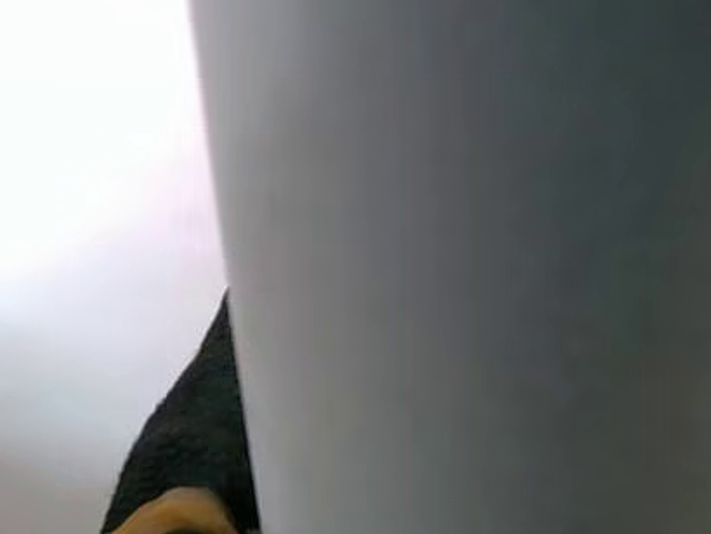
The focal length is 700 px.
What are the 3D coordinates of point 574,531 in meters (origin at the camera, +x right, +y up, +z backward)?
(0.016, -0.020, -0.053)

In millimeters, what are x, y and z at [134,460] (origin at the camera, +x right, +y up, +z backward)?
(-21, -19, -71)

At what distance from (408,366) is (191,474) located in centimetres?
2.7

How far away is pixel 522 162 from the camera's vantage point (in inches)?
1.68

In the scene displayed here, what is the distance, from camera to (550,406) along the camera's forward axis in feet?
0.160

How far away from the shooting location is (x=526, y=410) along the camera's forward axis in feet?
0.162

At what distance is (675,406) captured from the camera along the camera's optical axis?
0.049 m

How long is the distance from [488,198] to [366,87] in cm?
1.0

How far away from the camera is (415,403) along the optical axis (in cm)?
5.1

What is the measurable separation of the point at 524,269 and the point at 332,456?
2.2 centimetres

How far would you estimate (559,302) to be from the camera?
4.6cm

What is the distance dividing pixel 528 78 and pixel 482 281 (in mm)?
13

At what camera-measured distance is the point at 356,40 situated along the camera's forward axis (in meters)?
0.043

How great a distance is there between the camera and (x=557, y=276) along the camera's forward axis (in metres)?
0.045

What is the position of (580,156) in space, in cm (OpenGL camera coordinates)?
(1.4, 0.7, -4.2)

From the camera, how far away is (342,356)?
0.052m

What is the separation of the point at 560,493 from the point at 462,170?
0.025 m

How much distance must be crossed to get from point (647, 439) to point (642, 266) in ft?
0.045
